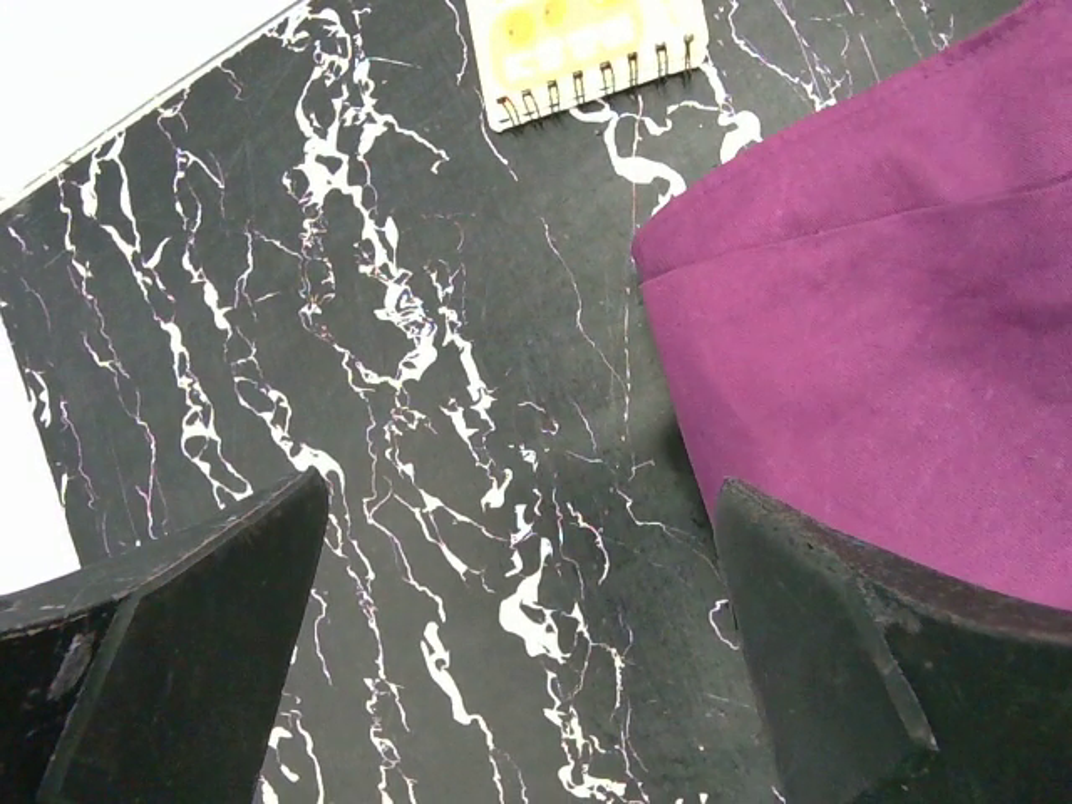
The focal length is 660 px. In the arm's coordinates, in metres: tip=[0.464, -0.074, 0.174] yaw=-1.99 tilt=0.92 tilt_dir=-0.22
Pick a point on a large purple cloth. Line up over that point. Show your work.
Large purple cloth: at (858, 288)
Going straight down, the gripper lands at: (611, 456)
Gap right in the image ≈ 0.089 m
Gap up in the image ≈ 0.060 m
Image right, in the arm's axes = (cos(yaw), sin(yaw)) = (cos(-1.99), sin(-1.99)) = (-0.407, -0.913)
Image up, in the arm's axes = (-sin(yaw), cos(yaw)) = (0.913, -0.407)
Move = gap right × image right + gap up × image up = 0.089 × (-0.407, -0.913) + 0.060 × (0.913, -0.407) = (0.019, -0.106) m
Goal = tip + move = (0.464, -0.074) + (0.019, -0.106) = (0.483, -0.180) m
Length of the move = √(0.019² + (-0.106)²) = 0.108 m
Lined up to begin with (within 0.02 m)? 0.108 ≥ 0.02, so no
